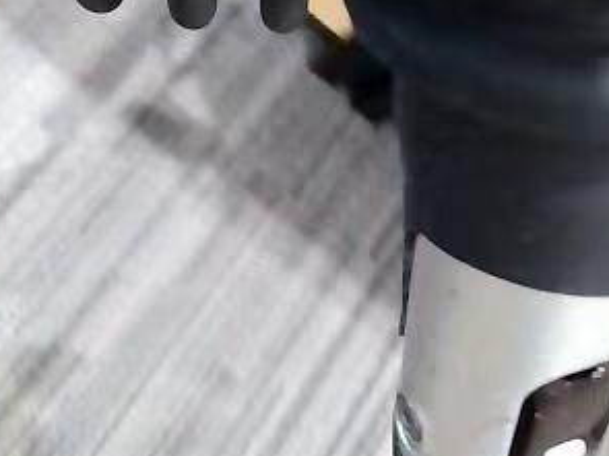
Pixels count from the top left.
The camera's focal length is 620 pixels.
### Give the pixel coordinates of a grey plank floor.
(157, 345)

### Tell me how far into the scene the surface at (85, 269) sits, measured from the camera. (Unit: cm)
Roughly 57.5 cm from the viewpoint.

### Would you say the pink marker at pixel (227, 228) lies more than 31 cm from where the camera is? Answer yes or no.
I'd need a view that shows the pink marker, and this one doesn't.

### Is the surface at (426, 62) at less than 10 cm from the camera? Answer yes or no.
Yes

